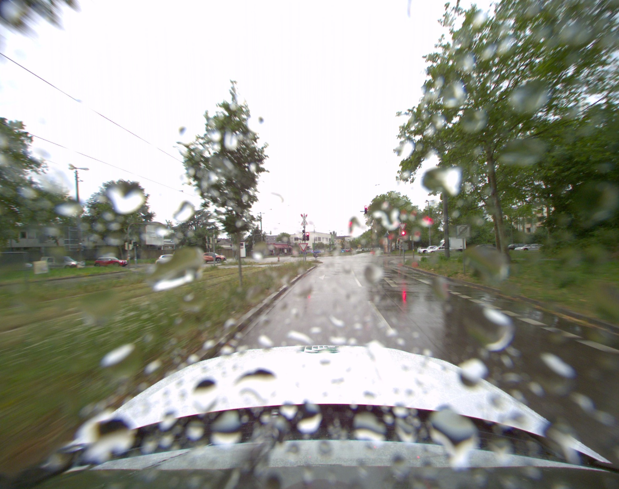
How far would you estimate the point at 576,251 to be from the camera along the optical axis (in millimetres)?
16180

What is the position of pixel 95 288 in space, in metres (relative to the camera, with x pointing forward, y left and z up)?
(11.70, 9.68, -1.96)

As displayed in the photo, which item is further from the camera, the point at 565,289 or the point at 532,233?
the point at 532,233

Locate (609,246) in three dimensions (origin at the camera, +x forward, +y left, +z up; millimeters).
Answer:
(14146, -17149, -140)

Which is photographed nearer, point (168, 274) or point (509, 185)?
point (168, 274)

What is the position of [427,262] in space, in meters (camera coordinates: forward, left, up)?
(18.88, -8.90, -1.33)

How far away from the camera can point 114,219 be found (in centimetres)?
4976

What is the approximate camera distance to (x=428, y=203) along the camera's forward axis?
5274 centimetres

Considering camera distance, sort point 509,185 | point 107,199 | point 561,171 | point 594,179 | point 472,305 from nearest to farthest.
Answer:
point 472,305 < point 594,179 < point 561,171 < point 509,185 < point 107,199

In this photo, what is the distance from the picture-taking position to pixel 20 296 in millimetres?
9231

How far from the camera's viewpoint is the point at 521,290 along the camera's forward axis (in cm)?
782

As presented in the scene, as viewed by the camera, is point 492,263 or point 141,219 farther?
point 141,219

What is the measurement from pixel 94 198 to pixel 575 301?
71.5 m

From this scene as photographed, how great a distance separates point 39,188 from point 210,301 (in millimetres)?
38303

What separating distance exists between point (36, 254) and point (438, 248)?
8442 centimetres

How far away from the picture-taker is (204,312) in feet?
18.0

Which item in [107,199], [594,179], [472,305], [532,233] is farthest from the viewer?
[532,233]

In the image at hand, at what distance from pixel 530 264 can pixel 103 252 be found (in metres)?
76.0

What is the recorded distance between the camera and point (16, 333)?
200 inches

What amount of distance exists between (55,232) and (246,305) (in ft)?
211

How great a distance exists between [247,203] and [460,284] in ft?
30.7

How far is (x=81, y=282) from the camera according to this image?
11.8 metres

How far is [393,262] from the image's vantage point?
2675cm
